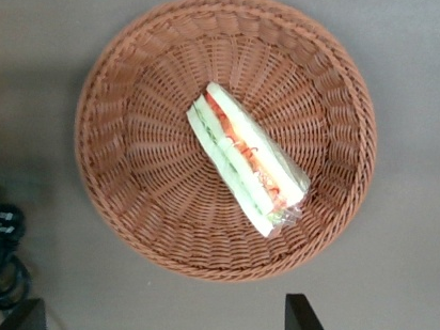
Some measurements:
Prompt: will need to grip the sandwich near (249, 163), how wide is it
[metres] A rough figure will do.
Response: 0.06 m

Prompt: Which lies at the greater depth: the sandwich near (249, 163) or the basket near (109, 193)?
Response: the basket

